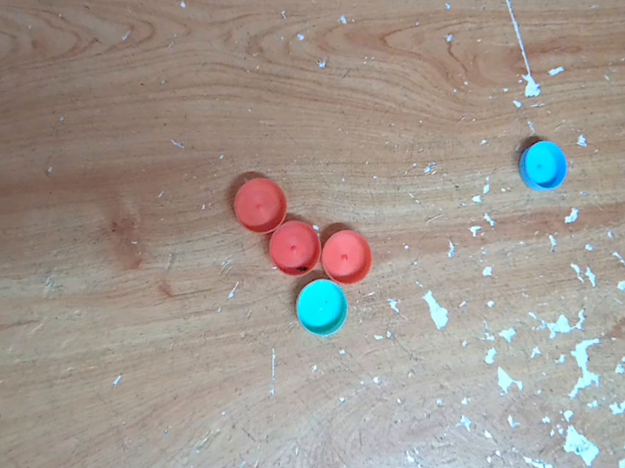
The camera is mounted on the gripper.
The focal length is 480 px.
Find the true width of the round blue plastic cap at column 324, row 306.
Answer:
1.1 inches
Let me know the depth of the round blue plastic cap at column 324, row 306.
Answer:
9.7 inches
